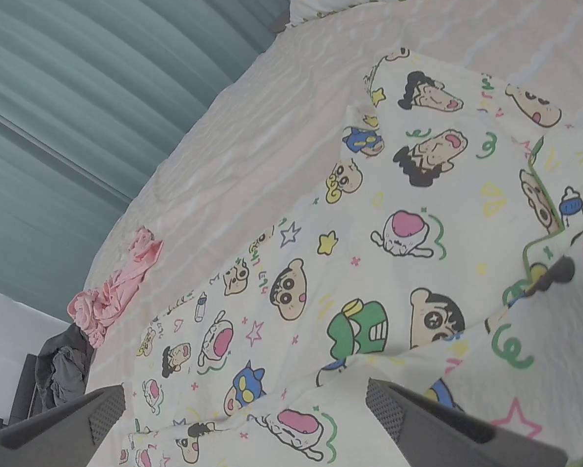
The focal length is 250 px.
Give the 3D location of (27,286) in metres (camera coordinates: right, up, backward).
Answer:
(-2.226, -0.397, -1.411)

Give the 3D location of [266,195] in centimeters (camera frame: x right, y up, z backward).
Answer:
(-3.3, 5.2, -34.7)

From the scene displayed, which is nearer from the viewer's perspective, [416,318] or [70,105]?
[416,318]

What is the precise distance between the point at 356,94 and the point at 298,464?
0.411 metres

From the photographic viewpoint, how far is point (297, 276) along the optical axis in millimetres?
234

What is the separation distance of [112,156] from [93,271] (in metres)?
0.692

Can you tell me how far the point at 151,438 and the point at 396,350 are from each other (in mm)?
269

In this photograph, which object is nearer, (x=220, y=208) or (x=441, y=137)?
(x=441, y=137)

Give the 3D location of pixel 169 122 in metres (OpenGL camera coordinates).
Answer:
(-0.652, 0.641, -1.270)

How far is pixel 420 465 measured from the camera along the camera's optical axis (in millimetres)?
53

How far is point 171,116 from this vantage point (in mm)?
1256

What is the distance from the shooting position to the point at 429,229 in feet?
0.568

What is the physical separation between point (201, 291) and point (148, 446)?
204mm

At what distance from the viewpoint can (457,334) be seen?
0.390 feet

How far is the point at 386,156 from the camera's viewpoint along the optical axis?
8.84 inches

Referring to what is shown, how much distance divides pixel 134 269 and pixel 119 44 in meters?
1.239

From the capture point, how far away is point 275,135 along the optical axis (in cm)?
43.4

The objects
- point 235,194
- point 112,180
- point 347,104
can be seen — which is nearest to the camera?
point 347,104

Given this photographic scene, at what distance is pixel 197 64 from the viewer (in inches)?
45.71

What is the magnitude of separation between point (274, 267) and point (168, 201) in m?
0.527

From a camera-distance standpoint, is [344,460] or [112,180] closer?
[344,460]

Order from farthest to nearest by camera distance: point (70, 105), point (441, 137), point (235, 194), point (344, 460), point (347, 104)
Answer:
point (70, 105) > point (235, 194) > point (347, 104) > point (441, 137) > point (344, 460)

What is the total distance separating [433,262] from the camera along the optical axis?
16.0cm
